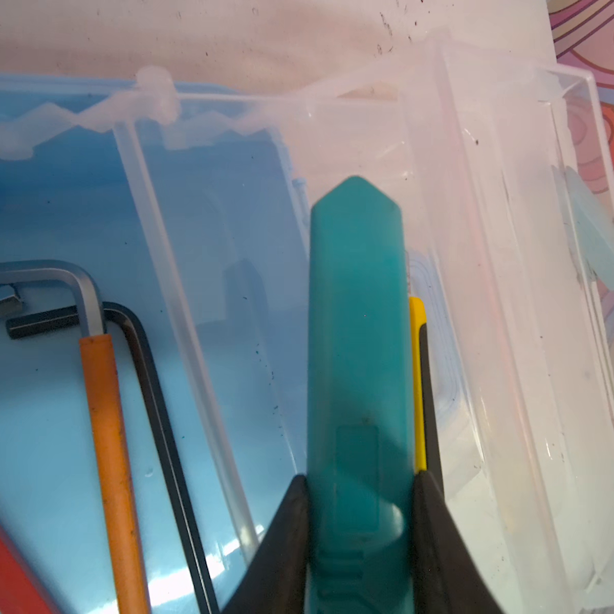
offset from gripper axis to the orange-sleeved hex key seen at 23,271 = 134 millimeters left, 35 millimeters up
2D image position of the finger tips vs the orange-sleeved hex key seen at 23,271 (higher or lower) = lower
